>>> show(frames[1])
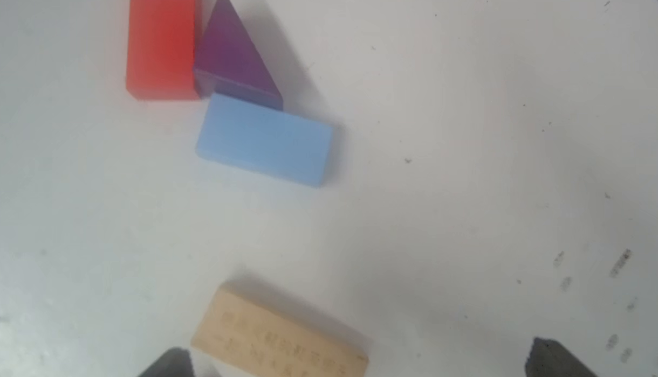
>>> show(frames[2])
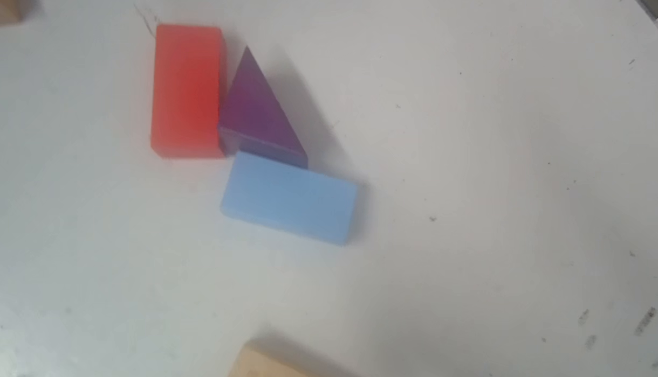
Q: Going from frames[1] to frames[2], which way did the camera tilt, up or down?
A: up
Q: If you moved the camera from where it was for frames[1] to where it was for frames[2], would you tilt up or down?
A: up
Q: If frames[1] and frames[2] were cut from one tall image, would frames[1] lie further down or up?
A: down
